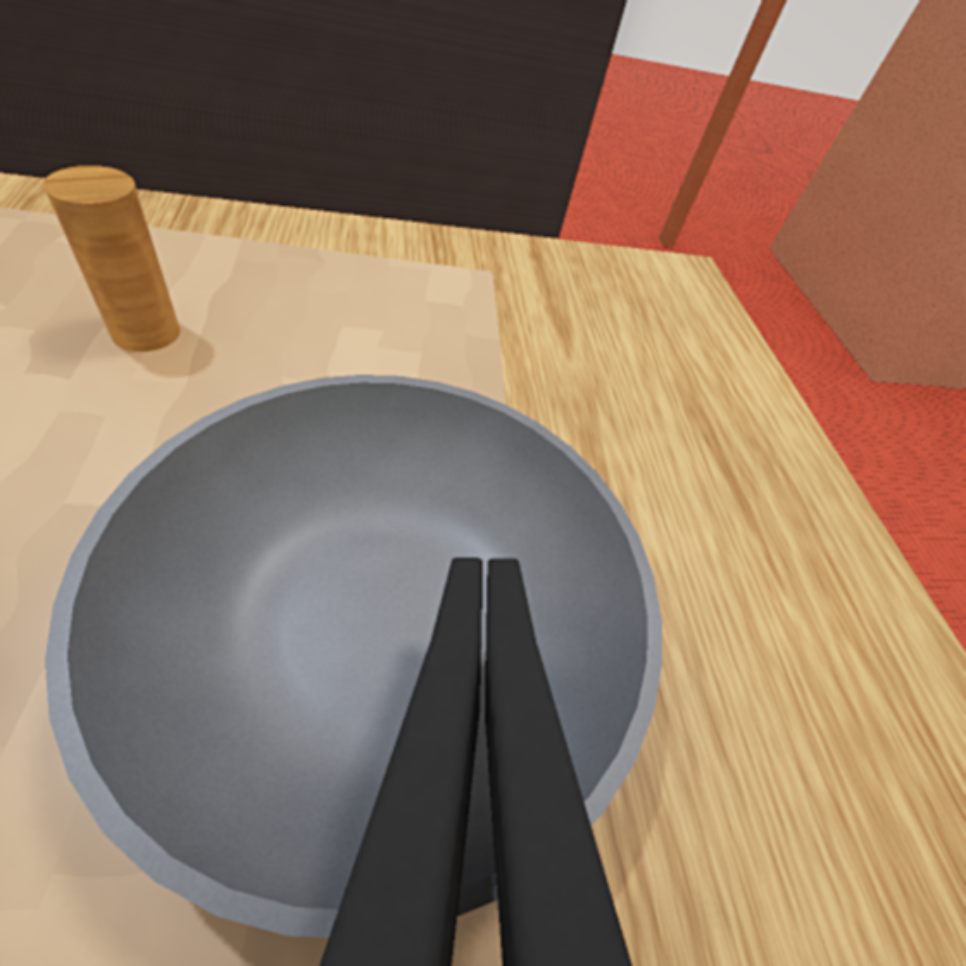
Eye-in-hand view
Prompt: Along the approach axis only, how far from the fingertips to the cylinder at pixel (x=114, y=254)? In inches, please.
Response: 2.7 inches.

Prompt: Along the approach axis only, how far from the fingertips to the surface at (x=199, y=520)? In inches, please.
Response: 0.5 inches.

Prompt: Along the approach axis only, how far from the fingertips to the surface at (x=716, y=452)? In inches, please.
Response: 3.3 inches.

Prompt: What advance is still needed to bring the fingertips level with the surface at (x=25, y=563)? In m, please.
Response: 0.011 meters.

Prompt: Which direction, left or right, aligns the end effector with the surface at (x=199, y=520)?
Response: Left.

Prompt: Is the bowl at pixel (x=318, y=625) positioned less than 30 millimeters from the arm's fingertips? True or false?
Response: False.

